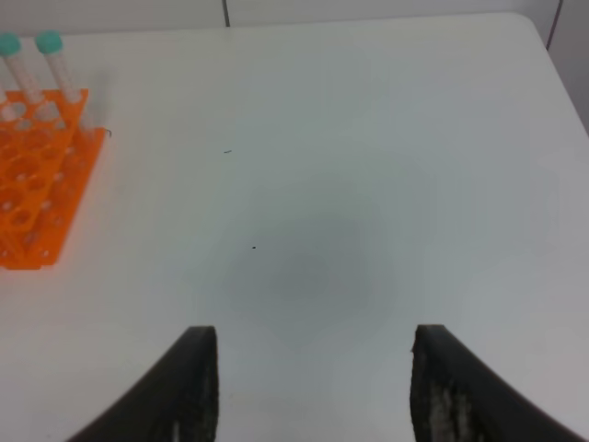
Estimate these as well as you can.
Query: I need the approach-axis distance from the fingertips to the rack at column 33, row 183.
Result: about 34 cm
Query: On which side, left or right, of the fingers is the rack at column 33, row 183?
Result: left
